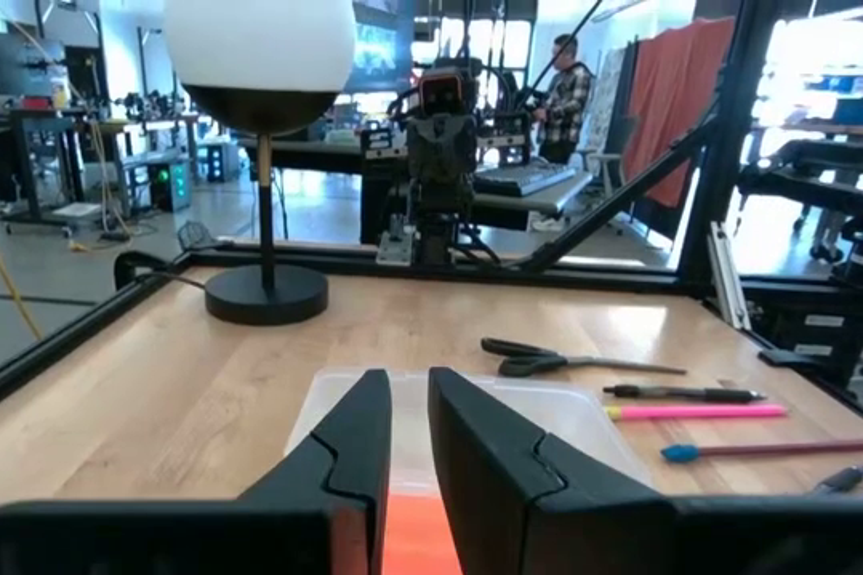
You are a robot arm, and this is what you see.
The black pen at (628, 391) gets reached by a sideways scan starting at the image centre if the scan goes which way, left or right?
right
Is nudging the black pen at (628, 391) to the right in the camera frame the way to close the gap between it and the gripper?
no
